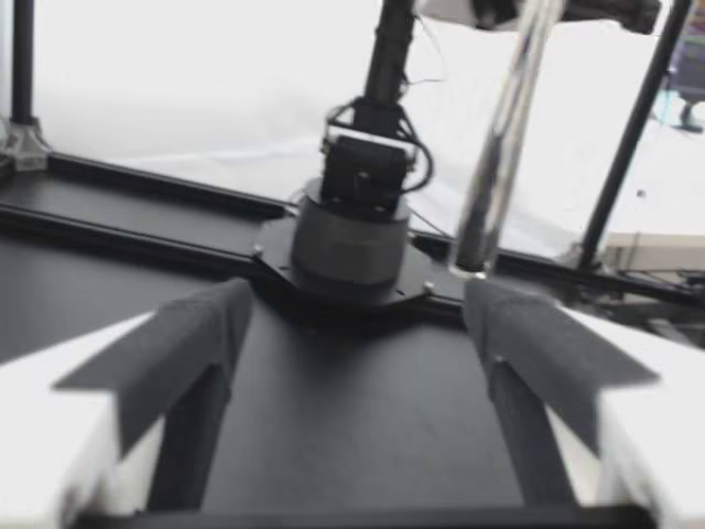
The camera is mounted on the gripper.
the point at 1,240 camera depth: 0.706 m
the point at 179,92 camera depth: 1.082 m
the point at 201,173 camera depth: 0.995 m
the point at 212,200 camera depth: 0.885 m
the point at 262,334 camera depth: 0.658 m
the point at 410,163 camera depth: 0.694 m
